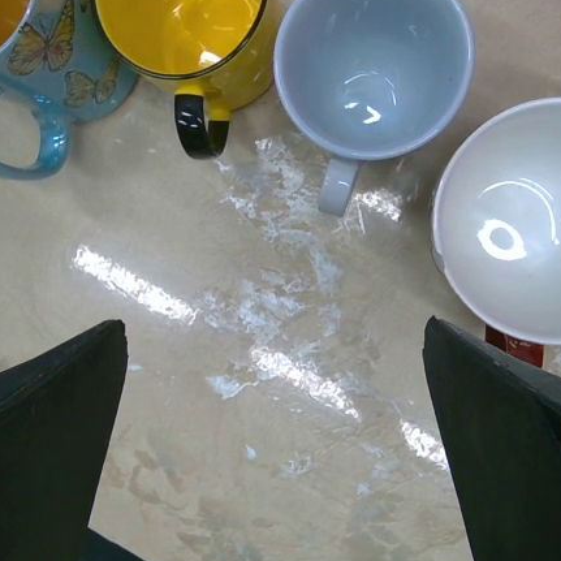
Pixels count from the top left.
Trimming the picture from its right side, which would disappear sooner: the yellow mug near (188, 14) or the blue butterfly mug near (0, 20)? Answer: The yellow mug.
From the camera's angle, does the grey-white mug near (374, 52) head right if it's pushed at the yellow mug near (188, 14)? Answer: No.
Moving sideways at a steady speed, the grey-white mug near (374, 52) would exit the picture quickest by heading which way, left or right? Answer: Right.
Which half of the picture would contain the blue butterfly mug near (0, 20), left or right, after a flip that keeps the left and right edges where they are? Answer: Left.
